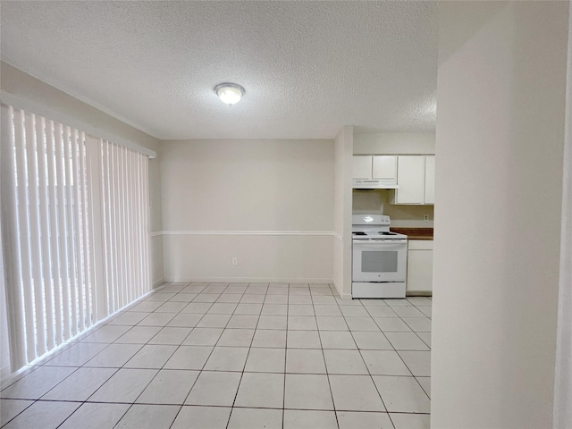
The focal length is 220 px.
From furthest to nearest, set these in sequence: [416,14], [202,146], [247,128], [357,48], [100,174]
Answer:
[202,146], [247,128], [100,174], [357,48], [416,14]

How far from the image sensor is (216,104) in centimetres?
240

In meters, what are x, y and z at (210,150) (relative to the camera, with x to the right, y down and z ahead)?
(-1.27, -1.08, 3.74)

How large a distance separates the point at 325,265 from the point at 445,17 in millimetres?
3332

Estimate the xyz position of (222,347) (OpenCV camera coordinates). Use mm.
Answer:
(-599, 1243, 2080)

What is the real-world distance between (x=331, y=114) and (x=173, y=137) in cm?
255

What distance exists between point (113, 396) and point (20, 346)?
0.97 meters

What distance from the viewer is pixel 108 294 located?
8.84 feet

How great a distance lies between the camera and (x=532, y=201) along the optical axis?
0.60m

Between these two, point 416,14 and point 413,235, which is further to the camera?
point 413,235

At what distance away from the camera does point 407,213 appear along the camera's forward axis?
375cm

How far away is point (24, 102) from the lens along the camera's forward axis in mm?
1747

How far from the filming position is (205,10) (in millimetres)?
1250

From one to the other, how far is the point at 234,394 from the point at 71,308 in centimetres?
189

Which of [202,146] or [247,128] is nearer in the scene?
[247,128]

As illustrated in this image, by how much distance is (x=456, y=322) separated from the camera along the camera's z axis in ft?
2.94

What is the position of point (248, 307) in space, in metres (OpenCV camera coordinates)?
(-0.50, 1.22, 2.93)

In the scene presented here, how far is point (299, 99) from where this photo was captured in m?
2.29

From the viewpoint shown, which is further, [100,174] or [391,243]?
[391,243]

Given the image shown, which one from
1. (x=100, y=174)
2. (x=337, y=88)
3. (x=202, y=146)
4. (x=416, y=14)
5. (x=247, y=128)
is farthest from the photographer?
(x=202, y=146)

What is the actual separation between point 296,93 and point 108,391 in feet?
9.38

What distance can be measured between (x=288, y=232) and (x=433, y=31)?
2.92 meters

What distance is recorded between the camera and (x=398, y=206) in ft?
12.3
